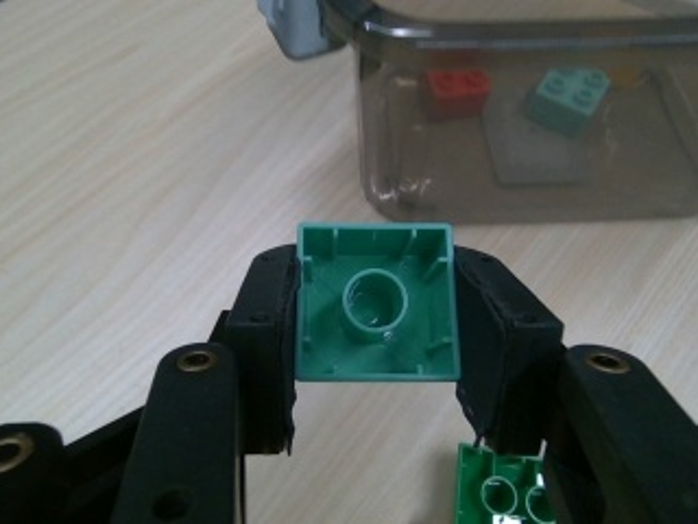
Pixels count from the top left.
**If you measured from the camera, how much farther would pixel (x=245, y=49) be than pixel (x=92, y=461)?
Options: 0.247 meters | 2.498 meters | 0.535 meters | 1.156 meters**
0.247 meters

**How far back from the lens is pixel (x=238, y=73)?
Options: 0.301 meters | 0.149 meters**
0.301 meters

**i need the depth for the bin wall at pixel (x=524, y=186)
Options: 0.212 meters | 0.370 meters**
0.212 meters

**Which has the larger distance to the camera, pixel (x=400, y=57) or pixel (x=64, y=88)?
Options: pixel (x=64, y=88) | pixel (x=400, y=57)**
pixel (x=64, y=88)

